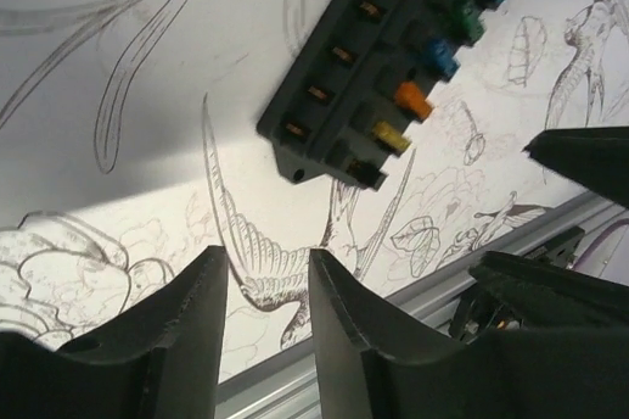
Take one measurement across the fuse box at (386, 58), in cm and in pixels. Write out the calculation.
Real size: about 4.7 cm
Opposite edges: (321, 16), (432, 88)
Size in the image = sqrt((432 - 321)^2 + (88 - 16)^2) = 132 px
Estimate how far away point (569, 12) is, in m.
0.27
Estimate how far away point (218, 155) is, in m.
0.17
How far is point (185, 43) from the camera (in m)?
0.14
